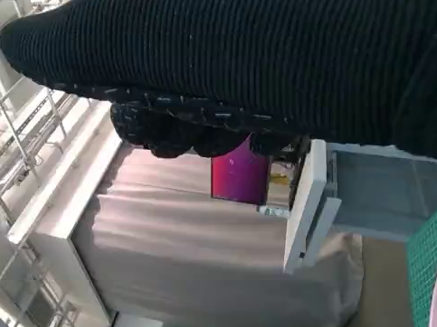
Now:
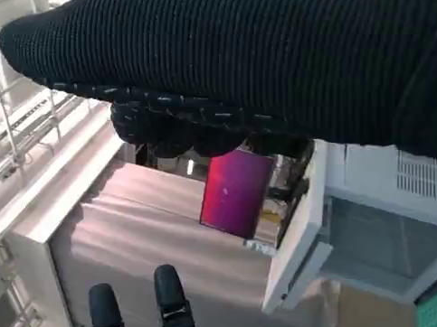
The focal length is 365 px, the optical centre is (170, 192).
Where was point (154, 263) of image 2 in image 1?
[175, 242]
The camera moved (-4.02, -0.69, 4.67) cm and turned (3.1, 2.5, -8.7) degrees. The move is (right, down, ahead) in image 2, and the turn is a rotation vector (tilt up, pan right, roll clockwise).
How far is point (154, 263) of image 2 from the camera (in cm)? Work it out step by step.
Same point in image 1: (175, 242)
Lens distortion: small
Corrected for the turn = (175, 242) rotated by (-3.1, -2.5, 8.7) degrees = (150, 261)
Shift in x = 150 − 154 = -4 px, too small to triangulate
Depth by eye ≈ 336.5 cm
